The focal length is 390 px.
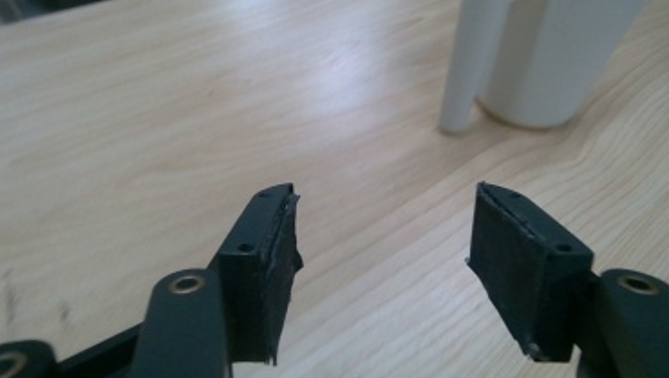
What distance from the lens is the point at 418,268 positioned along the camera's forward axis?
194 mm

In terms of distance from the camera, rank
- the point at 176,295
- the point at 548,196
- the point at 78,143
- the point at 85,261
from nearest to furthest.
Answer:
the point at 176,295, the point at 85,261, the point at 548,196, the point at 78,143

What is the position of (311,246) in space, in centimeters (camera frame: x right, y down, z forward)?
(-1.2, 3.0, 20.3)

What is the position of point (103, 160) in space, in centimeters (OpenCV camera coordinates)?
(-14.1, -1.8, 24.2)

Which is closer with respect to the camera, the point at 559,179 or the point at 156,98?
the point at 559,179

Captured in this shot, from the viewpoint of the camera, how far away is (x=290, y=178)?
0.23 metres

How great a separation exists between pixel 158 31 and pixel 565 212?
1.108 feet

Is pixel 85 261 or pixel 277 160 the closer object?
pixel 85 261

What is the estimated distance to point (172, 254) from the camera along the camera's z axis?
20.0 cm

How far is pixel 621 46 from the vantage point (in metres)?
0.32

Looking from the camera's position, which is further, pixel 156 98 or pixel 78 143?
pixel 156 98

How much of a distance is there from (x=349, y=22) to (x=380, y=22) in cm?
2.7

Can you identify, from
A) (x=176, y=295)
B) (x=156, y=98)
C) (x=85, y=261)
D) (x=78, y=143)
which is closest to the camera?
(x=176, y=295)

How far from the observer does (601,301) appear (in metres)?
0.06

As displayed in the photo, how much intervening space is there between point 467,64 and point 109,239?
0.21 metres

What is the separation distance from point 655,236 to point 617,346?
7.76 inches

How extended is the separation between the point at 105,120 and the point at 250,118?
0.10 m

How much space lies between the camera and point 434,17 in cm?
35.1

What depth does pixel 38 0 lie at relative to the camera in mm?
1542

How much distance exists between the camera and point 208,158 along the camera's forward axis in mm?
242

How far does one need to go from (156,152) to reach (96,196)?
1.65 inches

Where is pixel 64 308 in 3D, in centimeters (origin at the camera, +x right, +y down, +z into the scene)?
(-12.5, 5.5, 18.2)

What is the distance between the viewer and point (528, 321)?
0.248ft
